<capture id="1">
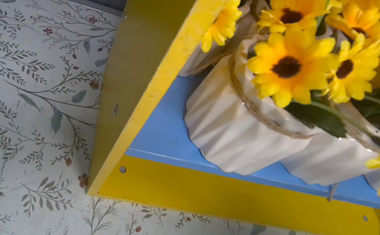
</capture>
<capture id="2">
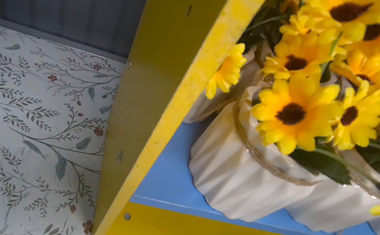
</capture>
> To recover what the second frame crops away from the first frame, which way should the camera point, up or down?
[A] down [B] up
A
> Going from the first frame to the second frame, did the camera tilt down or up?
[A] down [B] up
B
